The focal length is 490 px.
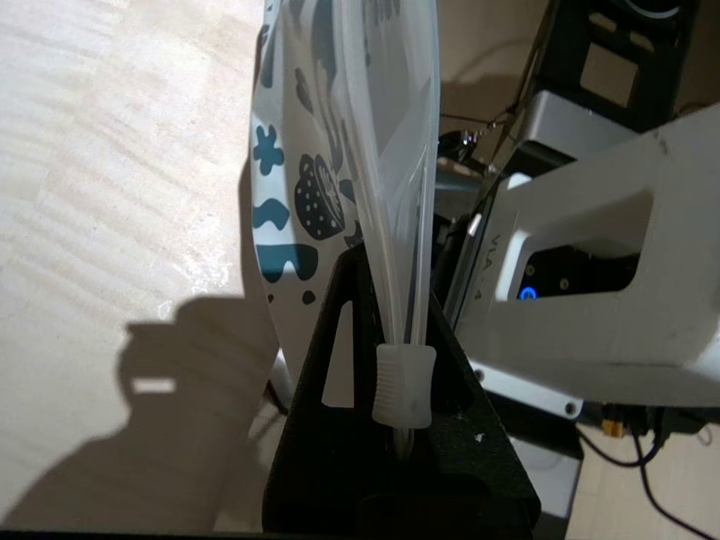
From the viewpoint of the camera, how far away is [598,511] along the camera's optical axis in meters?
1.156

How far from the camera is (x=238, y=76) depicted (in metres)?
0.242

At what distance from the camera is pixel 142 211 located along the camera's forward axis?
222 millimetres

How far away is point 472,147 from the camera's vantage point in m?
0.575

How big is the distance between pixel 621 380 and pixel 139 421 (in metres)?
0.259

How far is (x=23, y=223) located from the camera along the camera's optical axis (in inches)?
8.12

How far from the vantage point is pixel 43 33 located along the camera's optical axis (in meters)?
0.215

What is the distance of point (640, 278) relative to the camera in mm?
258

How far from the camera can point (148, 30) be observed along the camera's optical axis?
0.230 metres

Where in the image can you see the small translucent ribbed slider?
(404,382)

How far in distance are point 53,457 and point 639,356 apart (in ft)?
0.892

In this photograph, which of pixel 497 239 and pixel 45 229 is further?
pixel 497 239

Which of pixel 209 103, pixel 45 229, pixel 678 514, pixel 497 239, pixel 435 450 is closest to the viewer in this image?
pixel 435 450

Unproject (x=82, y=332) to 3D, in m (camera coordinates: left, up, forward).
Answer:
(0.124, -0.028, 0.211)

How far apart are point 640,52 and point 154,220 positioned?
50.8 cm

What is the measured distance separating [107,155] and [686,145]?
0.289 meters

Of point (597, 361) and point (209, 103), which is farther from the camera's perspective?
point (597, 361)

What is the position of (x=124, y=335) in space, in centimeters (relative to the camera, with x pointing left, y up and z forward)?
(10.7, -3.0, 21.6)
